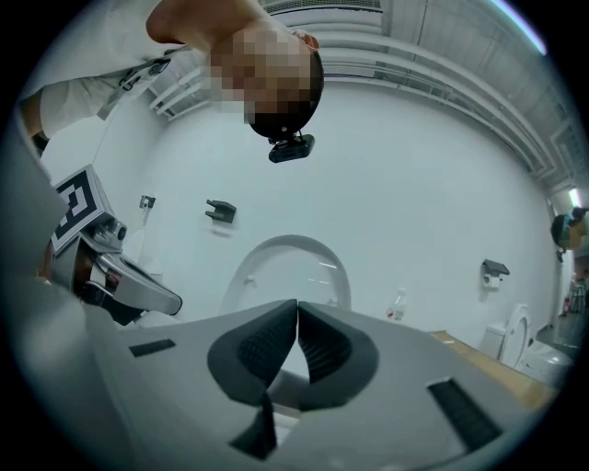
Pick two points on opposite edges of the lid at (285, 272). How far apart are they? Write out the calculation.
Physical span: about 33.3 cm
Opposite edges: (233, 274), (345, 270)
Apparent span = sqrt((345 - 233)^2 + (274 - 270)^2) = 112 px
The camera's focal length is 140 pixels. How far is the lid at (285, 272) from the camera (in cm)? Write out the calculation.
Distance = focal length * physical span / apparent span = 140 * 33.3 / 112 = 41.6 cm
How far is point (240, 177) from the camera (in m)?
0.86
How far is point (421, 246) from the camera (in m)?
0.56
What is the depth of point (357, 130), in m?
0.79
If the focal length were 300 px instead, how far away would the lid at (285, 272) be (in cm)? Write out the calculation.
Distance = focal length * physical span / apparent span = 300 * 33.3 / 112 = 89.2 cm
